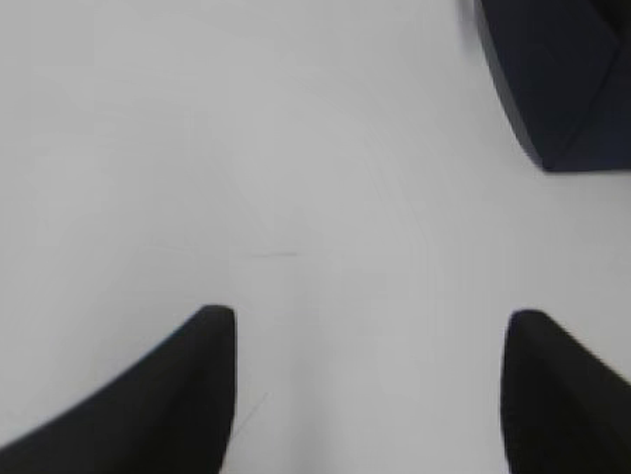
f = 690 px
please estimate depth for the spot at pixel (325, 137)
Answer: 48.9 cm.
Looking at this photo, what's the depth of the spot at pixel (350, 165)?
Answer: 47.4 cm.
which one is more distant the spot at pixel (127, 73) or the spot at pixel (430, 315)
Answer: The spot at pixel (127, 73).
Please estimate how far the spot at pixel (127, 73) lies from the spot at pixel (430, 315).
Answer: 29.4 cm.
Range to the spot at pixel (425, 204)?
Answer: 45.4 cm.
So how far away from us is the spot at pixel (93, 156) in this picture?
Answer: 47.7 cm.
Tell me how far into the scene the spot at pixel (425, 267) sits, measured from the camera.
Answer: 42.4 cm.
